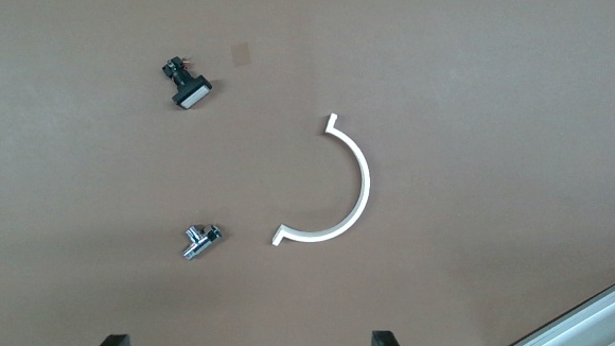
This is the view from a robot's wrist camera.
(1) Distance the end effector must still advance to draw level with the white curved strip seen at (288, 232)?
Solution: 39.9 cm
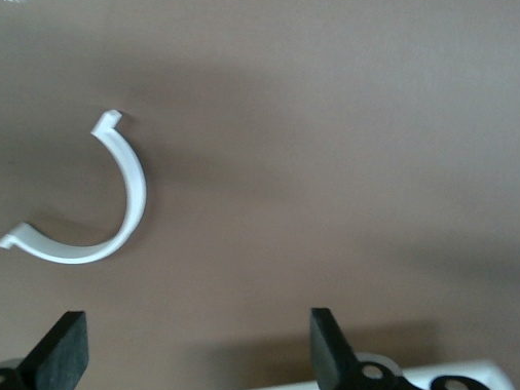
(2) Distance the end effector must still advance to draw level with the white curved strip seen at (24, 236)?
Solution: 25.2 cm
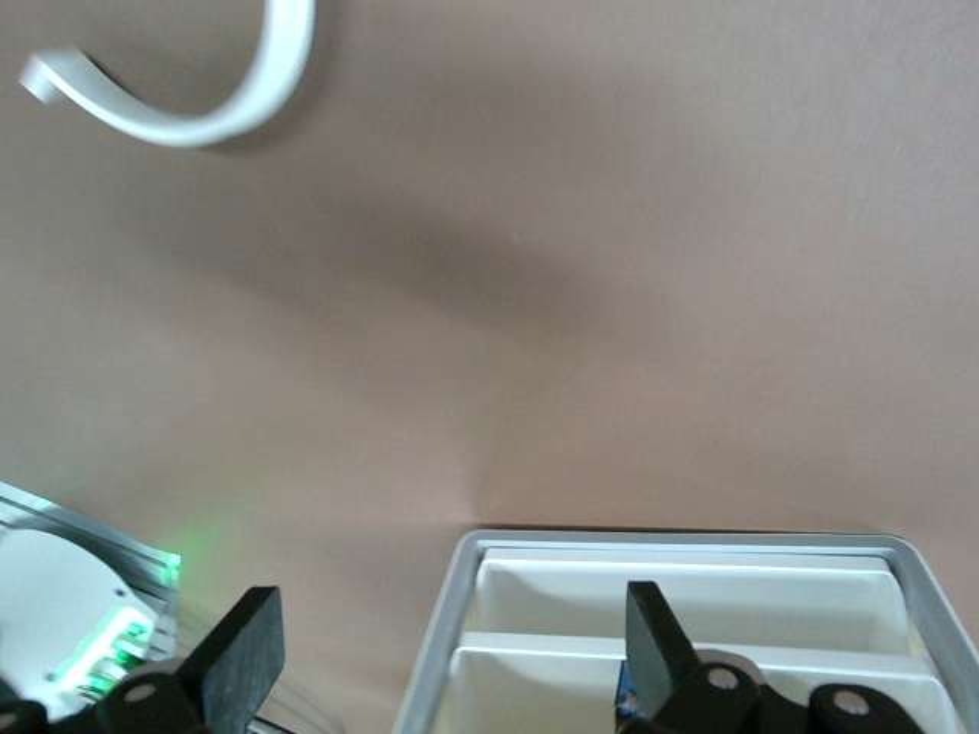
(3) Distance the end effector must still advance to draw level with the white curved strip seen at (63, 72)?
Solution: 15.5 cm
